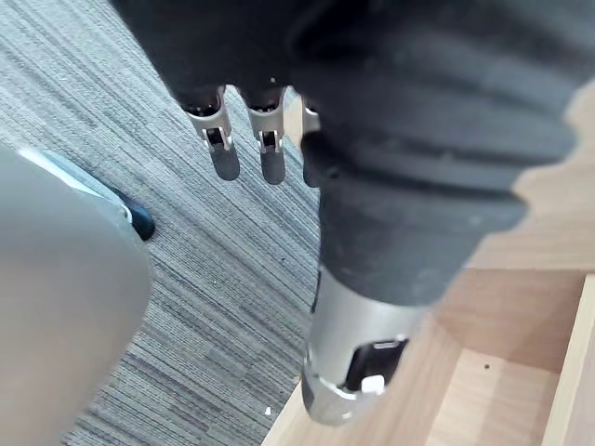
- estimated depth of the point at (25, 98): 474 millimetres
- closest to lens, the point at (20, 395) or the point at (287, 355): The point at (20, 395)
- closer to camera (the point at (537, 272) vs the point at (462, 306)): The point at (537, 272)
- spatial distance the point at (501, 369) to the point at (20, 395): 843 millimetres
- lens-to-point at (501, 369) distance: 671 millimetres
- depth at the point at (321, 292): 63 millimetres
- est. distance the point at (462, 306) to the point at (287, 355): 399 millimetres
